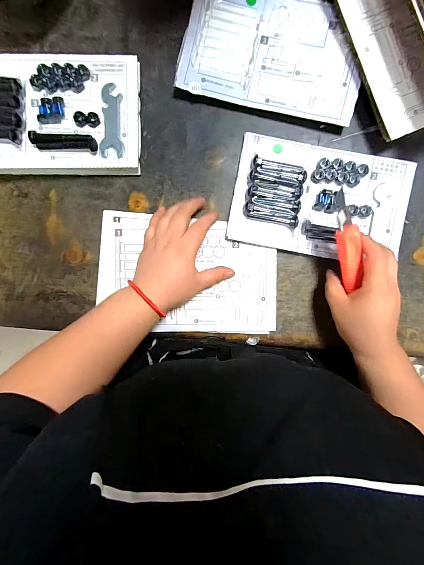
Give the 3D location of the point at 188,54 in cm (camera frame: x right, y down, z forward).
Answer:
(-3.1, -30.6, 35.4)

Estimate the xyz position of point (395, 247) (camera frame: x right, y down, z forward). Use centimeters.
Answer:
(25.6, -4.9, 36.3)

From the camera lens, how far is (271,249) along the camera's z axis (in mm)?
371

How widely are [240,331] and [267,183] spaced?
0.680ft

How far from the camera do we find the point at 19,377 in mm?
283

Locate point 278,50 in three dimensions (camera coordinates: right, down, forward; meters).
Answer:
(0.089, -0.310, 0.347)

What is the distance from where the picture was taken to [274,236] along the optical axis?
1.207ft

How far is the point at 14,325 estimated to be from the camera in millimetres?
417

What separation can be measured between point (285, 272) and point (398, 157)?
224 mm

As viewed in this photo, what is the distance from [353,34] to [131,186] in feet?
1.128

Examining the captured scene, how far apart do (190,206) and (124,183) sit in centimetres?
10.8

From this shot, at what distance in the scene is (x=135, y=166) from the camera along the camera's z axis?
371mm

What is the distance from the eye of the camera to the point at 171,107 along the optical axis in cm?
37.2

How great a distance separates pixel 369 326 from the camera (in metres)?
0.305

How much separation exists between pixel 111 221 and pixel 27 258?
13.9cm

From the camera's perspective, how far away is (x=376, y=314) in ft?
0.992

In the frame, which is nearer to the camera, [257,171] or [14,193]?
[257,171]

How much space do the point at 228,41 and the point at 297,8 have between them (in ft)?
0.323

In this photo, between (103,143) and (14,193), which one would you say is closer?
(103,143)

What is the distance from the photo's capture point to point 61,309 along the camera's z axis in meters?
0.410

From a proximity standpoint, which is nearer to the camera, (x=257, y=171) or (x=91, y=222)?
(x=257, y=171)
